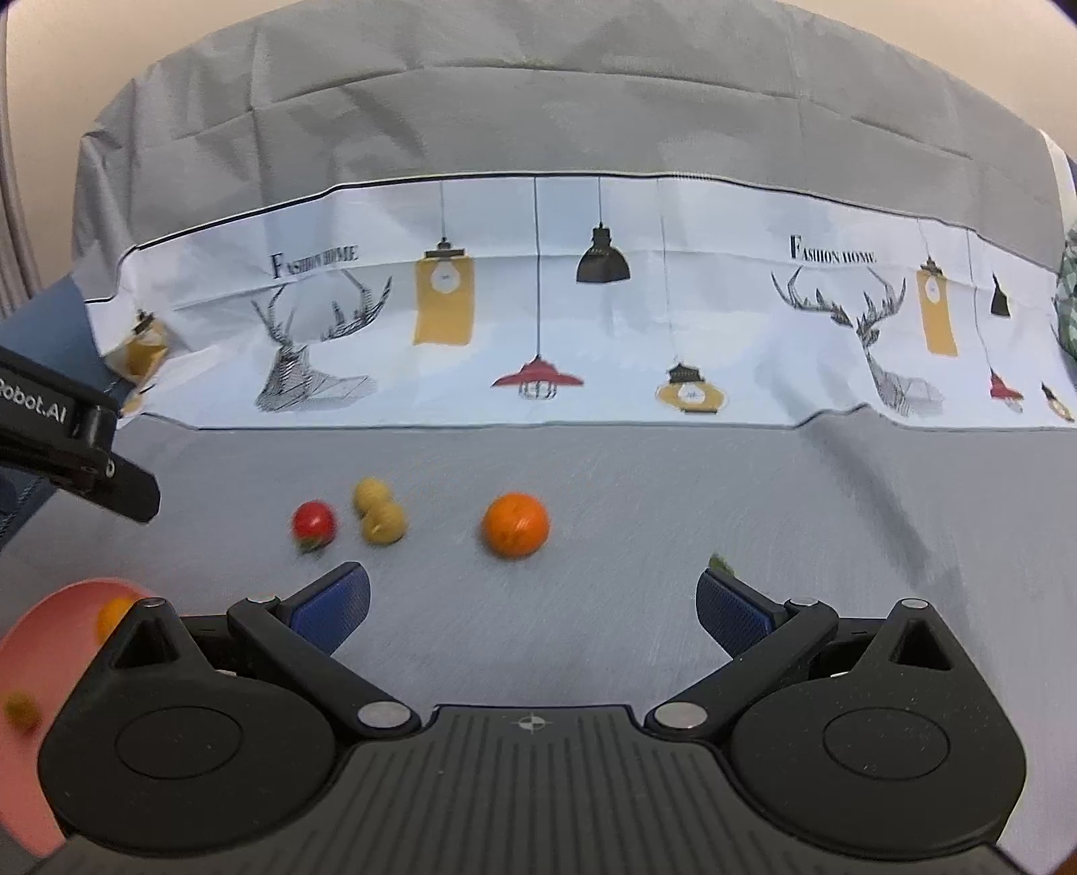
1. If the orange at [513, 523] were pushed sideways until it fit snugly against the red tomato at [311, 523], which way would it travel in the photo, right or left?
left
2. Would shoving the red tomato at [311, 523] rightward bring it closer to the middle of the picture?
yes
